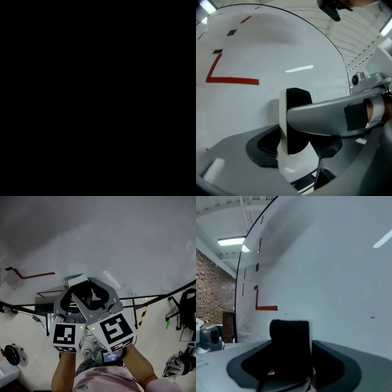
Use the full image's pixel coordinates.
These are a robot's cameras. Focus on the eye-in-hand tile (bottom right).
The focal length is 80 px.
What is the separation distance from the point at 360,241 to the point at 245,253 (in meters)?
0.541

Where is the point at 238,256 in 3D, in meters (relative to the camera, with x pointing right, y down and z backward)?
(-1.802, -1.266, -2.300)

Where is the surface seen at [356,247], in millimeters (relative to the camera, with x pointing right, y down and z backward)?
(69, -53, -74)

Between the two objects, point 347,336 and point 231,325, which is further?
point 231,325

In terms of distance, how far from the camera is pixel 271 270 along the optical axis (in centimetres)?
18.9

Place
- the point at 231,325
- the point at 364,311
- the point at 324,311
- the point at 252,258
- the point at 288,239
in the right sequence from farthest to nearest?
the point at 231,325
the point at 252,258
the point at 288,239
the point at 324,311
the point at 364,311

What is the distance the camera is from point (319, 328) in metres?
0.097

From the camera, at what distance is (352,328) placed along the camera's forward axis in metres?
0.071

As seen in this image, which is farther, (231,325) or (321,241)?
(231,325)

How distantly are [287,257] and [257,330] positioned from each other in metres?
0.218

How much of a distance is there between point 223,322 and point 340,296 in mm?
2080

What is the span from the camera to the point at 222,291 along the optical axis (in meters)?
2.322

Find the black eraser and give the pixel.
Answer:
[289,344]

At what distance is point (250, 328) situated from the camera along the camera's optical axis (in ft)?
0.876

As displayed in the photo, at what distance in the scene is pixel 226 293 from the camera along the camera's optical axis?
8.569 feet

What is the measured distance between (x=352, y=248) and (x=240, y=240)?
195.0 cm

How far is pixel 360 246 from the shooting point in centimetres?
7.1

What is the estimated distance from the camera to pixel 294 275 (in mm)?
135
